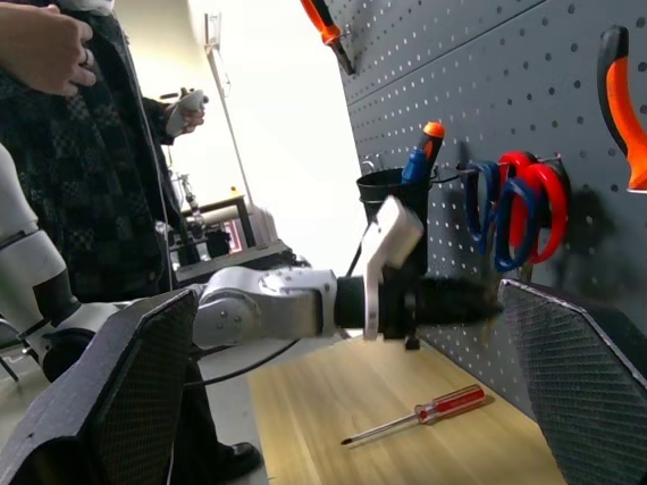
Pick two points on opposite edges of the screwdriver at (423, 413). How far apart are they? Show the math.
True size ≈ 18.0 cm
Endpoints: (342, 444), (484, 392)
Size in the image = √((484 − 342)² + (444 − 392)²) = 151 px
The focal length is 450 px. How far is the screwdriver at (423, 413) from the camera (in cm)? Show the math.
Distance = focal length × true size ÷ size in the image = 450 × 18.0 ÷ 151 = 53.6 cm
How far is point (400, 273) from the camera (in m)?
0.38
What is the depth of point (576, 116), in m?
0.30
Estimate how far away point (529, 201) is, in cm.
32.4
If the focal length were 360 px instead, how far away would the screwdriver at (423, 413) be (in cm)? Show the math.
Distance = focal length × true size ÷ size in the image = 360 × 18.0 ÷ 151 = 42.9 cm
